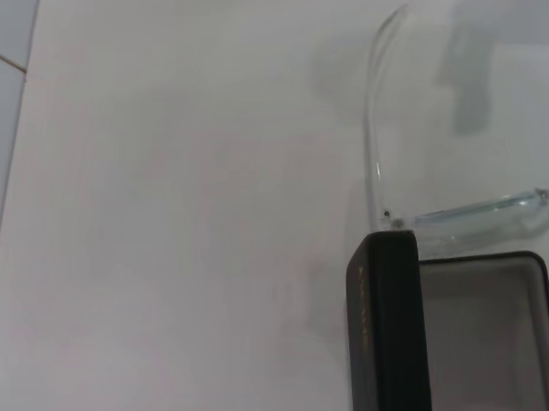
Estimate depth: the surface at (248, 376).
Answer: 31.6cm.
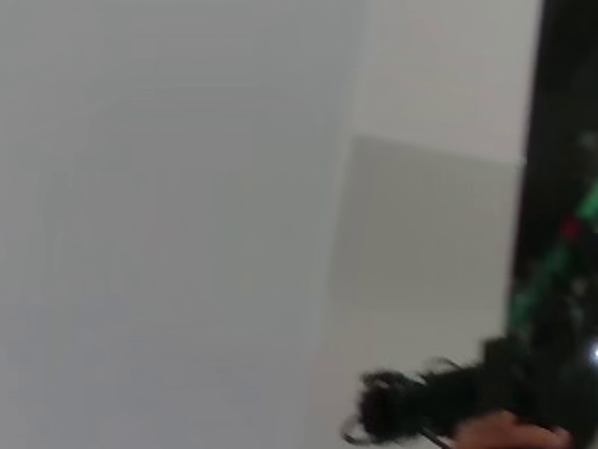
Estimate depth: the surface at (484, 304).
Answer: 170.8cm.
